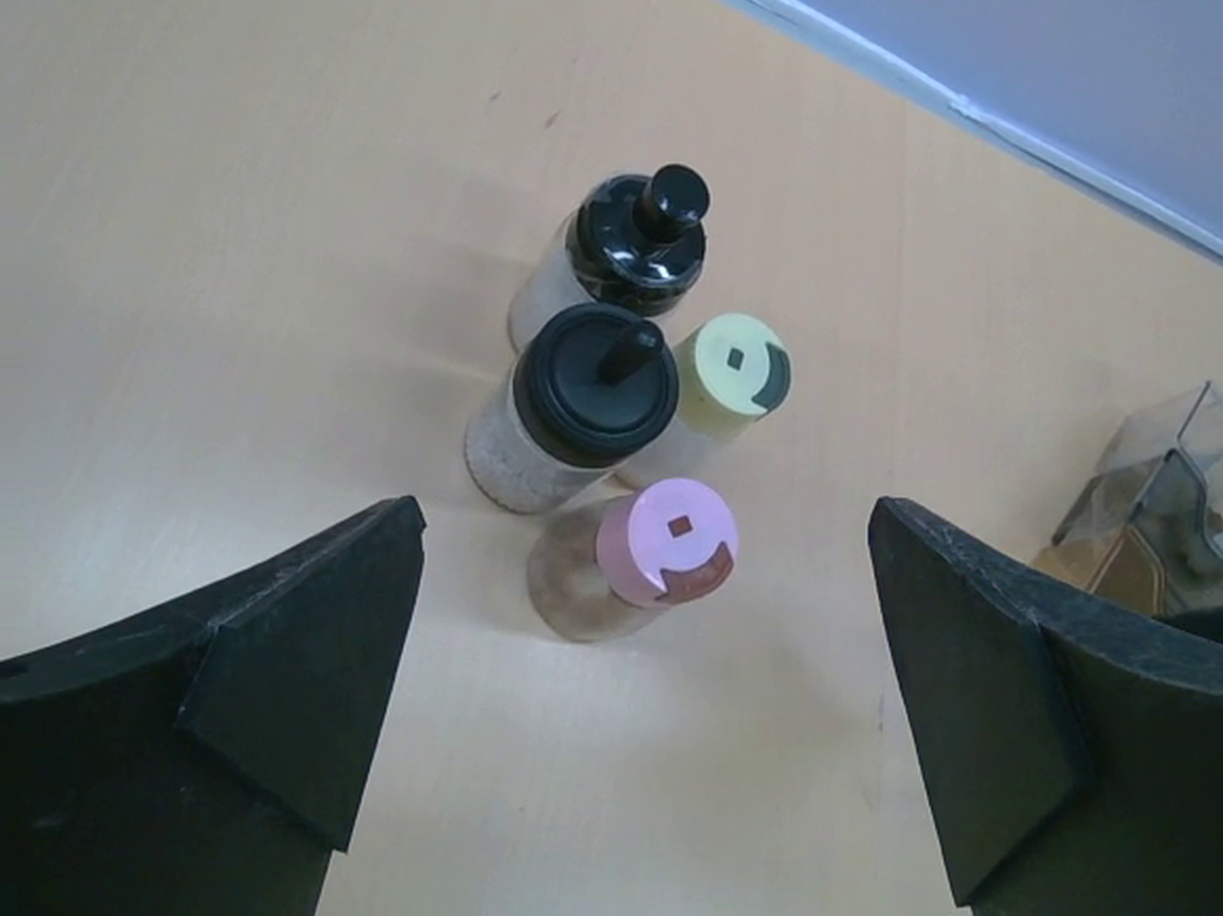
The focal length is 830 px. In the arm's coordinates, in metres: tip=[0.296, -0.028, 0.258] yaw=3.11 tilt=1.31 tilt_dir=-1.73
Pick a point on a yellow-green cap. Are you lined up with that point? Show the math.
Yellow-green cap: pixel (736, 360)
Spot straight below the gripper: (427, 658)
Offset right in the image ~ 0.097 m
Offset up in the image ~ 0.114 m
Image right, in the arm's axes = (cos(yaw), sin(yaw)) = (cos(3.11), sin(3.11)) = (-1.000, 0.032)
Image up, in the arm's axes = (-sin(yaw), cos(yaw)) = (-0.032, -1.000)
Move = offset right * image right + offset up * image up = 0.097 * (-1.000, 0.032) + 0.114 * (-0.032, -1.000) = (-0.101, -0.111) m
Target = tip + move = (0.296, -0.028) + (-0.101, -0.111) = (0.195, -0.139) m
Length of the move = sqrt((-0.101)**2 + (-0.111)**2) = 0.150 m
Lined up (within 0.02 m)? 0.150 >= 0.02, so no
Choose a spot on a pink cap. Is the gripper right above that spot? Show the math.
Pink cap: pixel (669, 536)
Spot straight below the gripper: (427, 658)
Offset right in the image ~ 0.068 m
Offset up in the image ~ 0.036 m
Image right, in the arm's axes = (cos(yaw), sin(yaw)) = (cos(3.11), sin(3.11)) = (-1.000, 0.032)
Image up, in the arm's axes = (-sin(yaw), cos(yaw)) = (-0.032, -1.000)
Move = offset right * image right + offset up * image up = 0.068 * (-1.000, 0.032) + 0.036 * (-0.032, -1.000) = (-0.069, -0.034) m
Target = tip + move = (0.296, -0.028) + (-0.069, -0.034) = (0.227, -0.062) m
Length of the move = sqrt((-0.069)**2 + (-0.034)**2) = 0.077 m
Lined up (within 0.02 m)? 0.077 >= 0.02, so no
